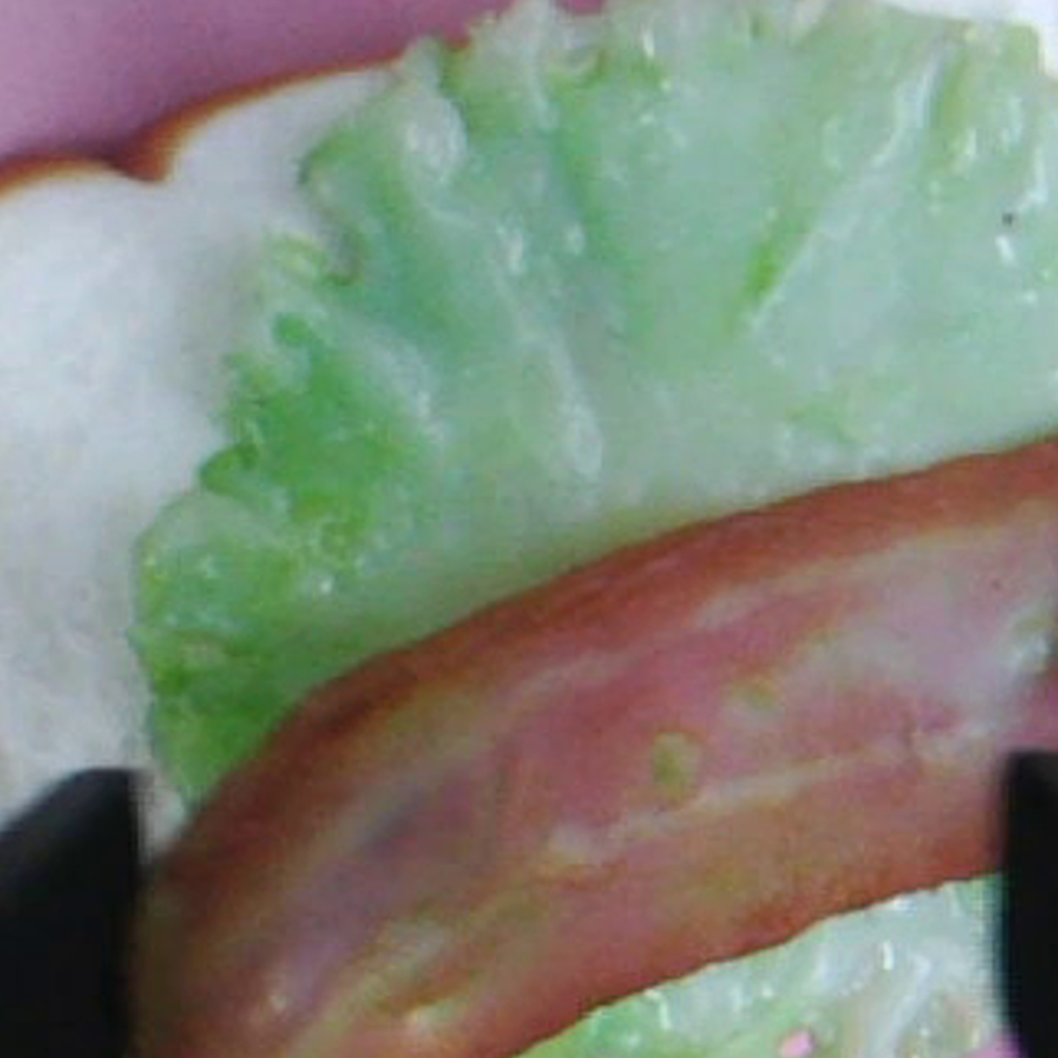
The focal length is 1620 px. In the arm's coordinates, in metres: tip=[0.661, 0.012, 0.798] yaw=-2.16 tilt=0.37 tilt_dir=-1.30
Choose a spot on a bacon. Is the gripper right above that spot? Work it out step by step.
Bacon: at (740, 734)
Where the gripper would land: (467, 743)
Error right in the image ≈ 0.022 m
Error up in the image ≈ 0.003 m
Image right, in the arm's axes = (cos(yaw), sin(yaw)) = (cos(-2.16), sin(-2.16)) = (-0.556, -0.831)
Image up, in the arm's axes = (-sin(yaw), cos(yaw)) = (0.831, -0.556)
Move = error right × image right + error up × image up = 0.022 × (-0.556, -0.831) + 0.003 × (0.831, -0.556) = (-0.010, -0.020) m
Target = tip + move = (0.661, 0.012) + (-0.010, -0.020) = (0.651, -0.008) m
Length of the move = √((-0.010)² + (-0.020)²) = 0.022 m
Lined up (within 0.02 m)? 0.022 ≥ 0.02, so no
